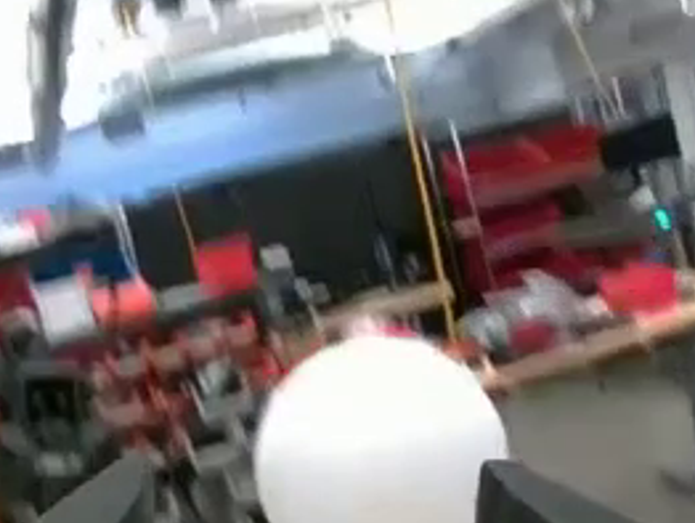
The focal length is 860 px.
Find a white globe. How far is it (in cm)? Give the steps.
Position in the image: (380, 434)
Edges: (255, 456), (507, 456)
Size in pixels = 507 − 255 = 252 px
Actual size ≈ 18.5 cm
Depth = focal length × actual size ÷ size in pixels = 860 × 18.5 ÷ 252 = 63.1 cm
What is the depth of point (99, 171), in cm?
486.7
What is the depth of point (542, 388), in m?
5.187
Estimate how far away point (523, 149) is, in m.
4.853
